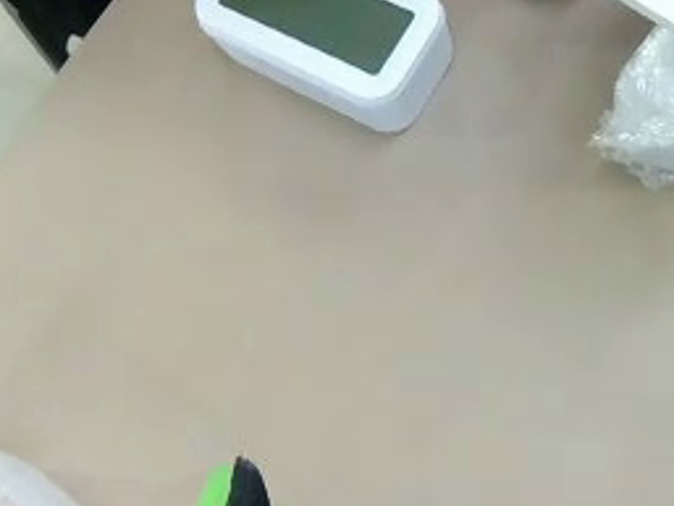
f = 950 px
Question: What distance separates point (218, 441) from the camera, in cm? Roughly is fine. Just the number.
Answer: 50

Question: Please compare point (43, 229) and point (546, 271) and say which is nearer to the camera.
Answer: point (546, 271)

Question: Checking: how far is point (578, 386) from point (350, 108), in cm? Roughly is fine. Just the number.
Answer: 19

Question: Depth ordering question: point (156, 205) in front of point (578, 386) relative to the camera? Answer yes or no.
Answer: no

Question: Need depth of point (350, 108) from the camera. Answer in cm. Roughly is fine. Just the number.
Answer: 49

